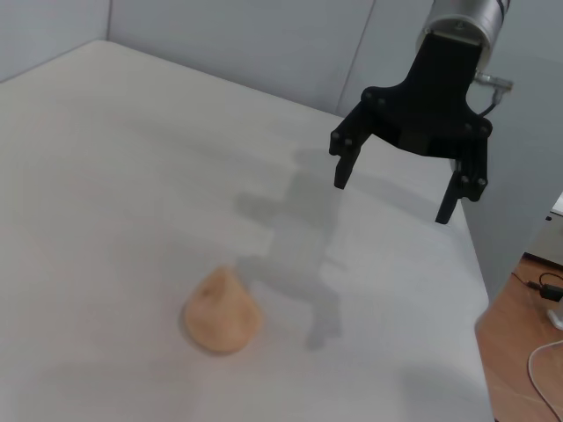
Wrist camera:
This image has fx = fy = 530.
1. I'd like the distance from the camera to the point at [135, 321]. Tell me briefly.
The point at [135, 321] appears at a camera distance of 389 mm.
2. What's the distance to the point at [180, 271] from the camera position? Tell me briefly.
From the viewpoint of this photo, the point at [180, 271] is 447 mm away.
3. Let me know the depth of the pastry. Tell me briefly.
Relative to the camera, the pastry sits at a depth of 368 mm.
